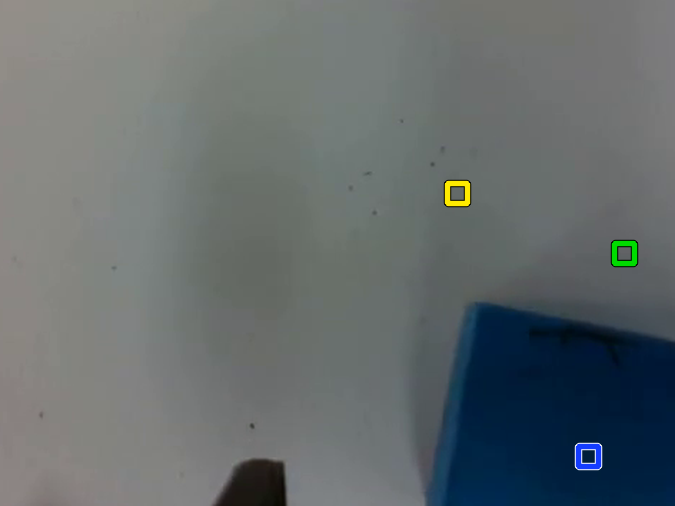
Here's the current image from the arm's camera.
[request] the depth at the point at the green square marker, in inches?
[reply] roughly 8.0 inches
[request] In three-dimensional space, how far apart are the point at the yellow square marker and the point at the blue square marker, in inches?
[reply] roughly 3.1 inches
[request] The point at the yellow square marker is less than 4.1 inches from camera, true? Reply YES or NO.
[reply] NO
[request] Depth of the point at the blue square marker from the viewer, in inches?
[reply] roughly 6.0 inches
